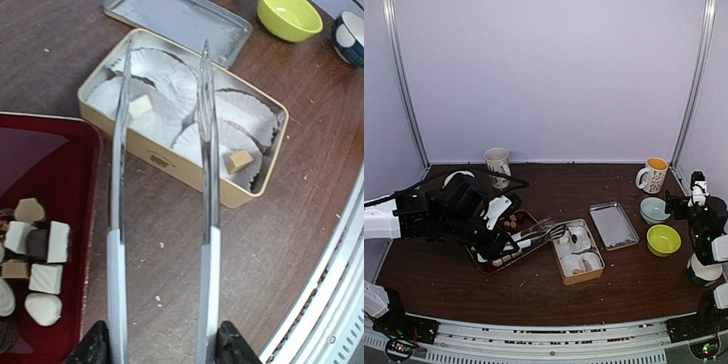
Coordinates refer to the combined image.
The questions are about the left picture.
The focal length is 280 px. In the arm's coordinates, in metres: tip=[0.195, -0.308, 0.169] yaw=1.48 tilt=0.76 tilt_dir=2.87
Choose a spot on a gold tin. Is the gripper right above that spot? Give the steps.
Gold tin: pixel (169, 167)
Where the gripper would land: (133, 301)
Error right in the picture ≈ 0.029 m
Error up in the picture ≈ 0.124 m
Picture right, in the arm's axes = (cos(yaw), sin(yaw)) = (cos(1.48), sin(1.48)) = (0.091, 0.996)
Picture up, in the arm's axes = (-sin(yaw), cos(yaw)) = (-0.996, 0.091)
Move = error right × picture right + error up × picture up = 0.029 × (0.091, 0.996) + 0.124 × (-0.996, 0.091) = (-0.121, 0.040) m
Goal = tip + move = (0.195, -0.308) + (-0.121, 0.040) = (0.074, -0.268) m
Distance to move = √((-0.121)² + 0.040²) = 0.127 m
Lined up (within 0.02 m)? 0.127 ≥ 0.02, so no
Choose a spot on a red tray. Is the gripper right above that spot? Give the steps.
Red tray: pixel (11, 149)
Where the gripper would land: (133, 301)
Error right in the picture ≈ -0.132 m
Error up in the picture ≈ 0.141 m
Picture right, in the arm's axes = (cos(yaw), sin(yaw)) = (cos(1.48), sin(1.48)) = (0.091, 0.996)
Picture up, in the arm's axes = (-sin(yaw), cos(yaw)) = (-0.996, 0.091)
Move = error right × picture right + error up × picture up = -0.132 × (0.091, 0.996) + 0.141 × (-0.996, 0.091) = (-0.152, -0.119) m
Goal = tip + move = (0.195, -0.308) + (-0.152, -0.119) = (0.043, -0.427) m
Distance to move = √((-0.152)² + (-0.119)²) = 0.193 m
Lined up (within 0.02 m)? 0.193 ≥ 0.02, so no
